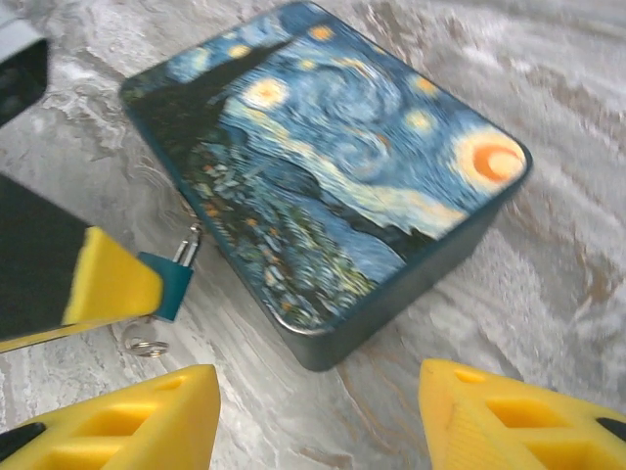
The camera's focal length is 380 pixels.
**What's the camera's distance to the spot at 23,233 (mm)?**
120 mm or so.

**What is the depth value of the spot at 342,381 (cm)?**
About 19.0 cm.

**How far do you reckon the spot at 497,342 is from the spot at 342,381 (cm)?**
~8.2 cm

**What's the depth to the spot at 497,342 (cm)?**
I'd estimate 19.6 cm.

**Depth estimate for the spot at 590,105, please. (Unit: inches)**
Approximately 10.9 in.

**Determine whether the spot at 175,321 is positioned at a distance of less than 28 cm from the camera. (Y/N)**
Y.

